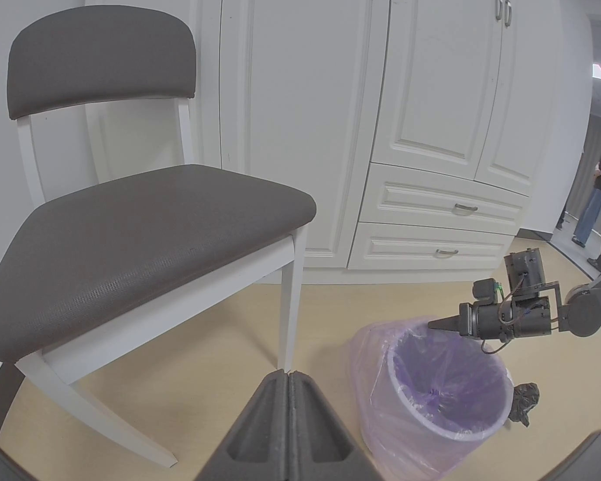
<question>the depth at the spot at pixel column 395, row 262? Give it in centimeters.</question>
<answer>Estimated at 79.5 cm.</answer>
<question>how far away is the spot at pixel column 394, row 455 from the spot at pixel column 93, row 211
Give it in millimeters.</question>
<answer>Best guess: 544 mm.</answer>
